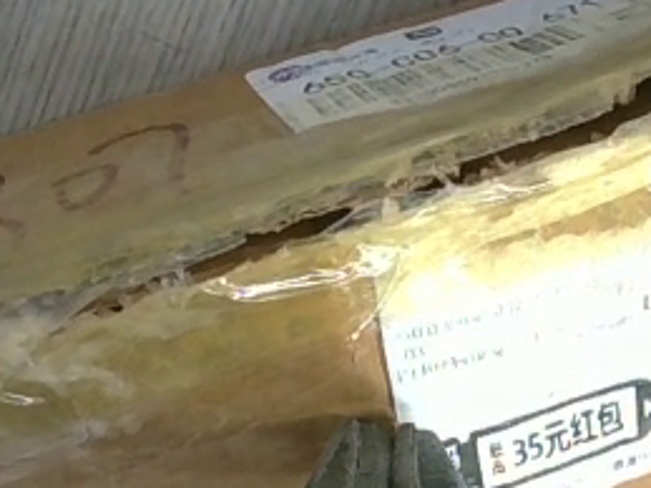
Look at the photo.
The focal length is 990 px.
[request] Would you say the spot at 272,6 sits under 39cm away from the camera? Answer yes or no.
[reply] yes
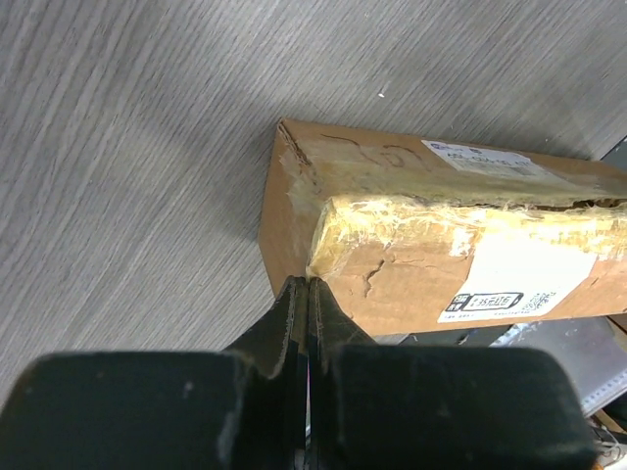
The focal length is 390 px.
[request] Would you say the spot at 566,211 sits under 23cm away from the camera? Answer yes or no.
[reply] yes
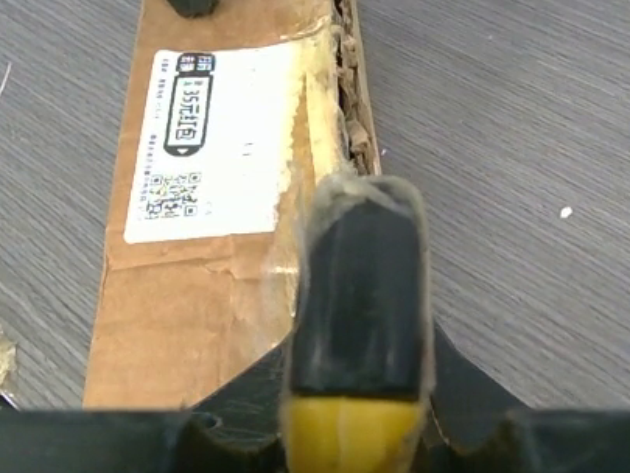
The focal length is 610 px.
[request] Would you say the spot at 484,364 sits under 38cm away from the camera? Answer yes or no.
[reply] yes
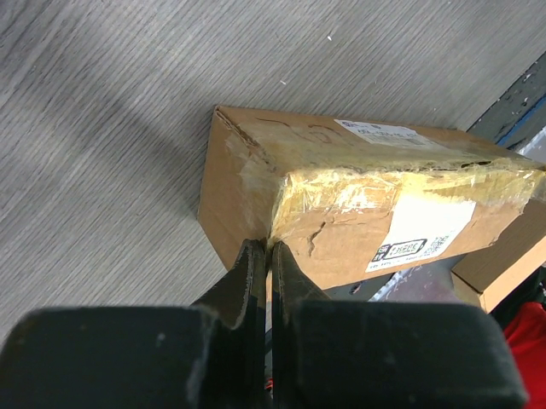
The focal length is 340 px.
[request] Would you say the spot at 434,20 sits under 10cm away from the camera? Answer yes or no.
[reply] no
